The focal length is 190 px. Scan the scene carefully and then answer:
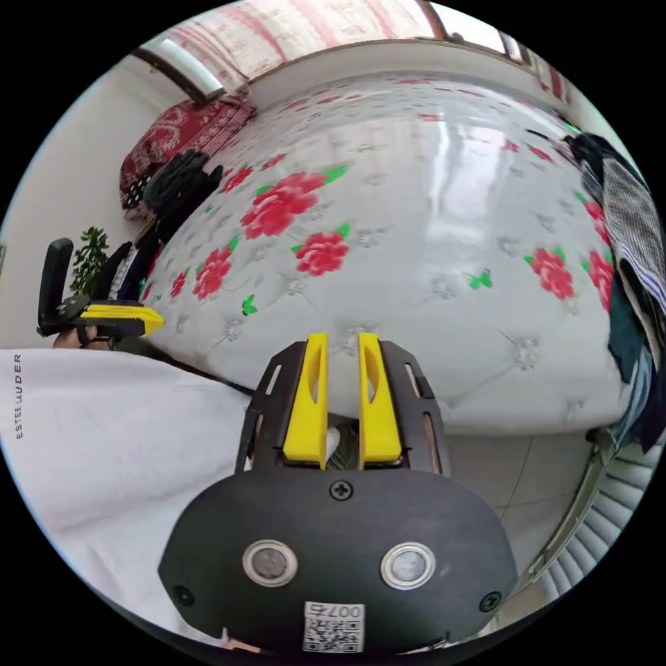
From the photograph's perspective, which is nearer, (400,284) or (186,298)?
(400,284)

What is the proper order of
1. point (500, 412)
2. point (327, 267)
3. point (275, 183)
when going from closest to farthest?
1. point (500, 412)
2. point (327, 267)
3. point (275, 183)

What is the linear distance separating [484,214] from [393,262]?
190 mm

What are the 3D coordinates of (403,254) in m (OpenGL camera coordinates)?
(0.096, 0.117, -0.242)

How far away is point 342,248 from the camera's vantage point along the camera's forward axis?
0.275 metres

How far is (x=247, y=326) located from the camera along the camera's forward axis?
0.305m

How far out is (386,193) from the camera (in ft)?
0.910

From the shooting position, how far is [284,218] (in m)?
0.341

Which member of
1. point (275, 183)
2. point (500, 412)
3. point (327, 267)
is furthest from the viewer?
point (275, 183)

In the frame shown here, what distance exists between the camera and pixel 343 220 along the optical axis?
0.950 ft

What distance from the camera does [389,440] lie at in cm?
6.2

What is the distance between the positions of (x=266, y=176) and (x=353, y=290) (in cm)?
49.8

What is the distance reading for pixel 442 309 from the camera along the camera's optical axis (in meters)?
0.210

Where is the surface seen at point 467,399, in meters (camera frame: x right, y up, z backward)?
(0.150, -0.066, -0.183)

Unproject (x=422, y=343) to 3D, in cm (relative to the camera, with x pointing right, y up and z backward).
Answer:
(10.3, -0.4, -21.0)

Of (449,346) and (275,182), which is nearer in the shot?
(449,346)

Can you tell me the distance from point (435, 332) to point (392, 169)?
1.118ft

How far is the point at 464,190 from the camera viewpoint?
0.778 ft

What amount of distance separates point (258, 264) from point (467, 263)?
340mm

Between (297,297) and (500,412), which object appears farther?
(297,297)

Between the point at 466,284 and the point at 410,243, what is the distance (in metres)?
0.096

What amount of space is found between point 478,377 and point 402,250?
0.190m

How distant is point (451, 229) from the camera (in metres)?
0.228
